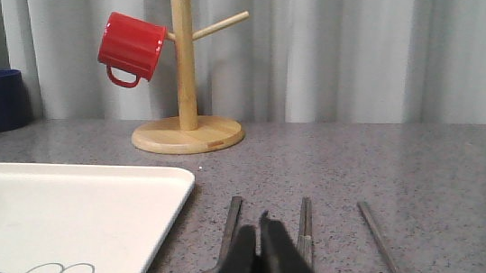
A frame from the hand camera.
From the fingertips, the distance to the tray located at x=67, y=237 comes to twenty-eight centimetres.
The forward offset of the fork located at x=231, y=226 from the gripper's fingertips along the gripper's axis is twenty-two centimetres.
In the left-right direction, the fork located at x=231, y=226 is displaced from the claw by two centimetres left.
